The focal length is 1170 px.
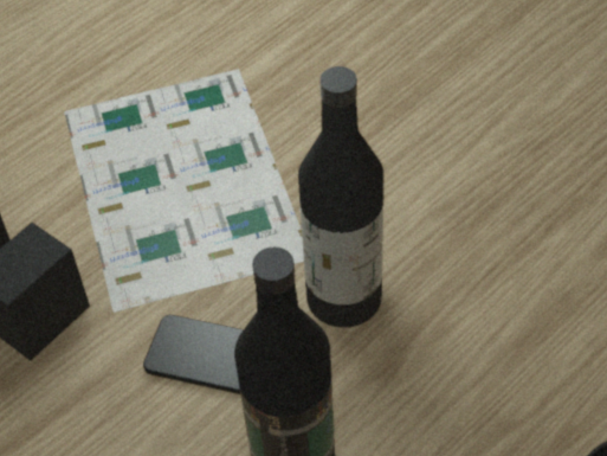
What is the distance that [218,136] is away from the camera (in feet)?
4.340

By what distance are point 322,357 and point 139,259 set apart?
1.215ft

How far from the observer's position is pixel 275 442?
960mm

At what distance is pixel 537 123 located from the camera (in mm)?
1315

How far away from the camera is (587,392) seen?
43.24 inches

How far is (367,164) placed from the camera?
1004mm

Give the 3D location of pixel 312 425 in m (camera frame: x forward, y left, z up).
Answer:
(0.950, -0.008, -0.160)

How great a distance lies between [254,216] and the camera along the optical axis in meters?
1.248

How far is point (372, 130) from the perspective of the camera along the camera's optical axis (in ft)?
4.327

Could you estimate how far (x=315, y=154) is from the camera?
1.002 metres

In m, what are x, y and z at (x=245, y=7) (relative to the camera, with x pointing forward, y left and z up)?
(1.459, 0.072, 0.273)

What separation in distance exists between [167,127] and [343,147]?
1.319 feet

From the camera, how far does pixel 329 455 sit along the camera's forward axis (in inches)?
40.05

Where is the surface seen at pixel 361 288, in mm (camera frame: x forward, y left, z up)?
(1110, -55, -57)
